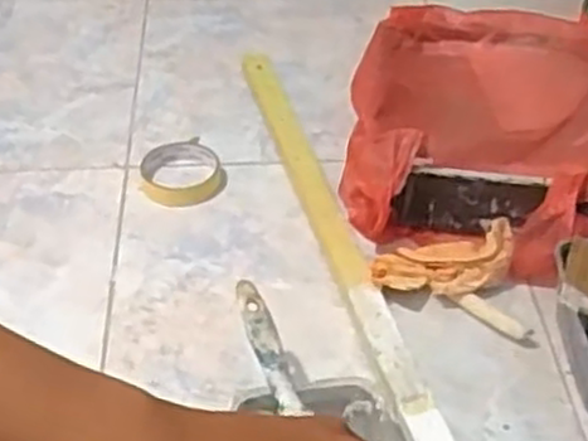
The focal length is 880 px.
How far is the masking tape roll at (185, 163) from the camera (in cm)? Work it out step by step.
Opposite edges: (139, 173), (226, 173)
Real size ≈ 9.4 cm
Size in the image = 226 - 139 = 87 px
Distance = focal length × real size / size in the image = 880 × 9.4 / 87 = 95.1 cm
